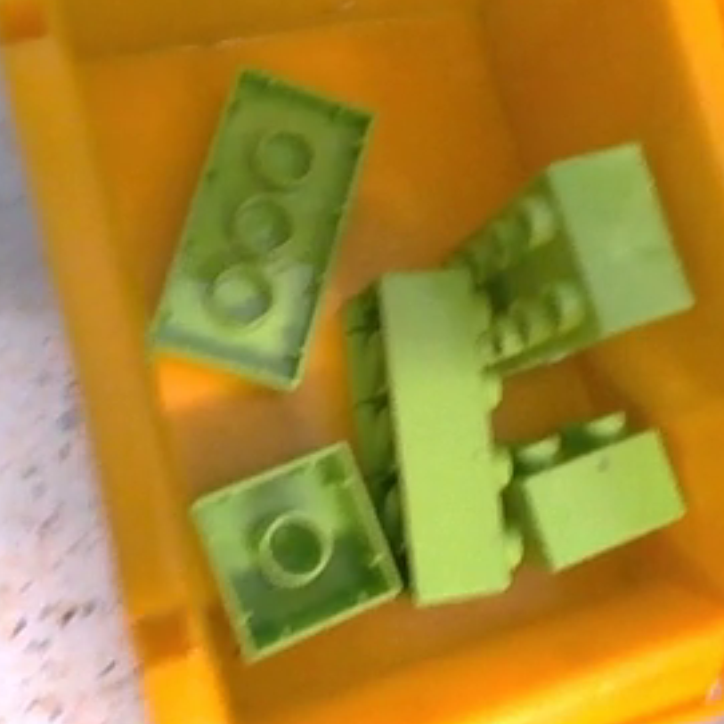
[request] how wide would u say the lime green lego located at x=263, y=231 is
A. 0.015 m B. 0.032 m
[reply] B.
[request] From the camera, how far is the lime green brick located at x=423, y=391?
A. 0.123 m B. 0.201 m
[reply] B.
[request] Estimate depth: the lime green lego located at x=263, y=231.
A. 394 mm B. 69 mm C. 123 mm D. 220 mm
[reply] D.
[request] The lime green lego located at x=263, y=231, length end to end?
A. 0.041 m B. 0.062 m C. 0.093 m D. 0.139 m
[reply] B.
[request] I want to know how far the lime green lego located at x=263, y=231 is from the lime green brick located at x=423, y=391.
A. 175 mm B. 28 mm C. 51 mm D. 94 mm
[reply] C.
